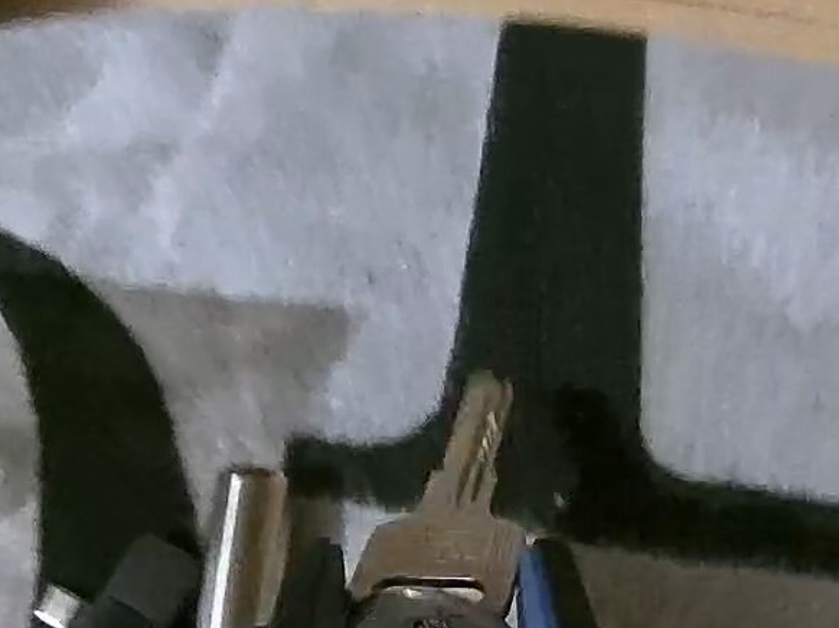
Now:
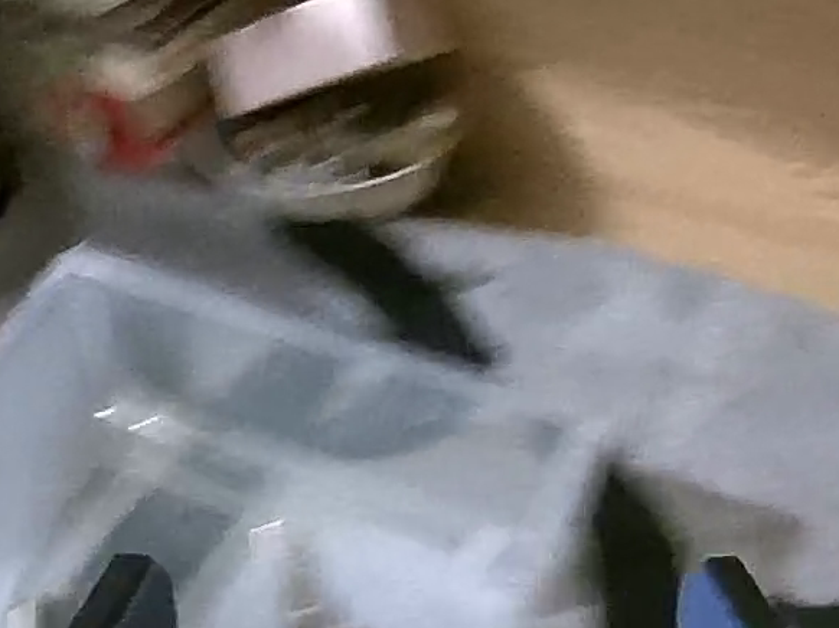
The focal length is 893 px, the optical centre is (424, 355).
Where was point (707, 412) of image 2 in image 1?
[201, 189]
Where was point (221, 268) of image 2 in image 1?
out of view
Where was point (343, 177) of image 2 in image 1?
out of view
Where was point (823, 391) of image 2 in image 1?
[386, 120]
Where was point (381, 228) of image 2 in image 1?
out of view
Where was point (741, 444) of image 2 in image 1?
[258, 220]
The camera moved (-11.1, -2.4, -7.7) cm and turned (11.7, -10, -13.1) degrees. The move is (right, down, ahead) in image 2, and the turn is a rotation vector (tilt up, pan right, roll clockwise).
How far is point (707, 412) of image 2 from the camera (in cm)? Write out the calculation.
In image 1: (201, 189)
Lens distortion: too large to triangulate
Depth ≈ 31.0 cm
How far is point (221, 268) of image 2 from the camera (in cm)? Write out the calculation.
In image 1: out of view, so can't triangulate
Depth ≈ 35.2 cm
